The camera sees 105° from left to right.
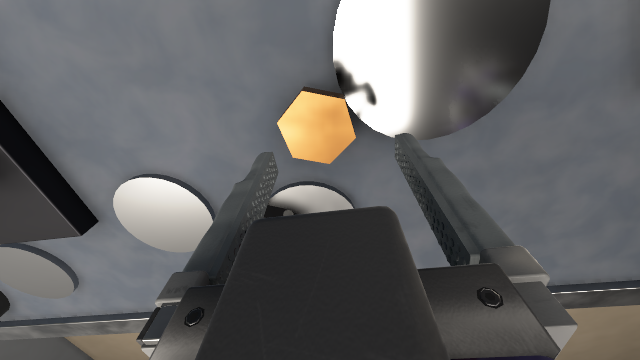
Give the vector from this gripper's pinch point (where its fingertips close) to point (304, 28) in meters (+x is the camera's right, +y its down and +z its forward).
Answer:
(-0.021, -0.097, 0.018)

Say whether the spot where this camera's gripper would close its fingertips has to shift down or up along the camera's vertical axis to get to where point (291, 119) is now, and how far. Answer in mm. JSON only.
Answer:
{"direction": "up", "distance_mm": 33}

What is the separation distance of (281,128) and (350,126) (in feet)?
0.19

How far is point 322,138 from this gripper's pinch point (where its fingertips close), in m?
0.05

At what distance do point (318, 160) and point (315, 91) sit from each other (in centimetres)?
5.9

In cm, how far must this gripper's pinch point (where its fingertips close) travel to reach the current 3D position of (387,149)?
8.9

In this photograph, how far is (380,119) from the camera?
210mm

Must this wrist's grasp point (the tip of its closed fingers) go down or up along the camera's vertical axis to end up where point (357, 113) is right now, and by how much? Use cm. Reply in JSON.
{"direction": "up", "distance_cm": 3.9}

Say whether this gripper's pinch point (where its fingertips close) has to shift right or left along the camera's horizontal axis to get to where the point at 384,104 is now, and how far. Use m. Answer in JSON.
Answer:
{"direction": "right", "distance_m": 0.044}

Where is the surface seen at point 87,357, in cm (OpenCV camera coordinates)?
(-208.6, 159.3, 221.0)

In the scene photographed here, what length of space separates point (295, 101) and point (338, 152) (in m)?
0.06

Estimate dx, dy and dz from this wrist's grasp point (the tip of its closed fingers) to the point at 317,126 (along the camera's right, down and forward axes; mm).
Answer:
(-11, -28, 40)

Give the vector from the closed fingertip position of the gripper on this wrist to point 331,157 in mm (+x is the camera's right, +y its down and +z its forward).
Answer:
(1, -3, 54)

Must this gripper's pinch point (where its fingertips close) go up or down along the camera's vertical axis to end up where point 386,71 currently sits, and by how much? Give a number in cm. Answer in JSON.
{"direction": "up", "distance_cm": 6.7}

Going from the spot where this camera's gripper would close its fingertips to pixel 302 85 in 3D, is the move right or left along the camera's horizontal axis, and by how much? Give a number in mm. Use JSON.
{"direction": "left", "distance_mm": 24}

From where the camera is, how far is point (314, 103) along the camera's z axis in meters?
0.20

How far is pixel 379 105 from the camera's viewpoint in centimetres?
20.4

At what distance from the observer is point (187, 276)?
0.08 meters

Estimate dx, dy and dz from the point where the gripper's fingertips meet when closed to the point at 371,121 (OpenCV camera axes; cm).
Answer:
(3.5, -3.3, 4.4)

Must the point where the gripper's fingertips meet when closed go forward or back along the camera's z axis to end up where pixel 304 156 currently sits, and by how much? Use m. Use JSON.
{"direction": "forward", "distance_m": 0.055}
